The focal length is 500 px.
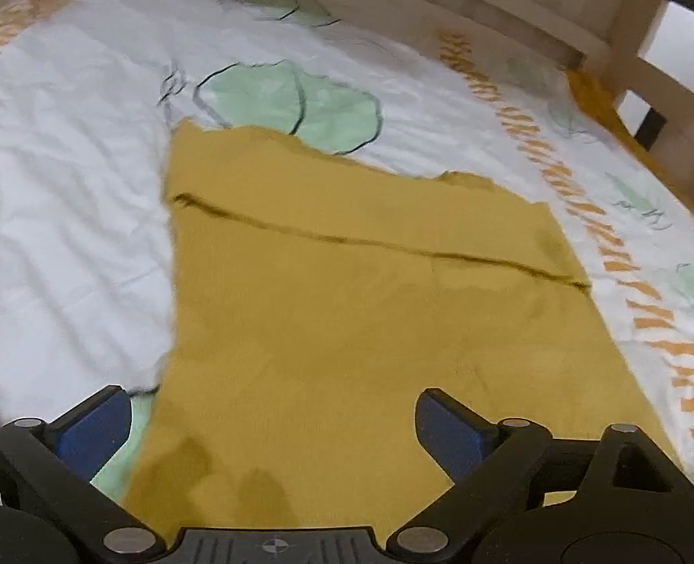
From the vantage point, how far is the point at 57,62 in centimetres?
45.9

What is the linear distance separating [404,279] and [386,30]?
34.16 inches

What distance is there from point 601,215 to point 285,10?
0.715 meters

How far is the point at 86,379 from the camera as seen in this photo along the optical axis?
21.4 cm

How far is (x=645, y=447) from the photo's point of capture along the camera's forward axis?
0.084 meters

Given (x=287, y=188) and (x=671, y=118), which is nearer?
(x=287, y=188)

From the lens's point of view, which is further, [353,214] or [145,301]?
[353,214]

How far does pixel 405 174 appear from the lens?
0.521 metres

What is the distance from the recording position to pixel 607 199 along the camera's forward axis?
0.729 m

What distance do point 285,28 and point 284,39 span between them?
62 millimetres

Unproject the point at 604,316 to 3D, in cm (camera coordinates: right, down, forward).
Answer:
(26.3, 3.4, 45.4)

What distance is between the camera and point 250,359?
0.871 feet

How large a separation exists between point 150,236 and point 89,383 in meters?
0.130

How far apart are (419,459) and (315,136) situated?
0.380 meters

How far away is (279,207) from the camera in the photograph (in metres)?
0.386

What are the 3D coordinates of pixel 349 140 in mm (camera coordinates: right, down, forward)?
(5, -158, 541)

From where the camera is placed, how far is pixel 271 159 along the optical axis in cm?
44.1

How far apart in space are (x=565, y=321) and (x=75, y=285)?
0.384 m

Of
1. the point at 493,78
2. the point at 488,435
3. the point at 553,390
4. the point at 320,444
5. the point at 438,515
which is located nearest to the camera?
the point at 438,515

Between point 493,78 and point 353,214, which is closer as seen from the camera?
point 353,214

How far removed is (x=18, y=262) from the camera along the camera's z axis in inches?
9.85

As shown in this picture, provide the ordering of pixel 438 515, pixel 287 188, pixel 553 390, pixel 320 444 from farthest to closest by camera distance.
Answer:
pixel 287 188
pixel 553 390
pixel 320 444
pixel 438 515

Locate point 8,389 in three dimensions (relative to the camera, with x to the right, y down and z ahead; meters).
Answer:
(-0.159, 0.052, 0.192)
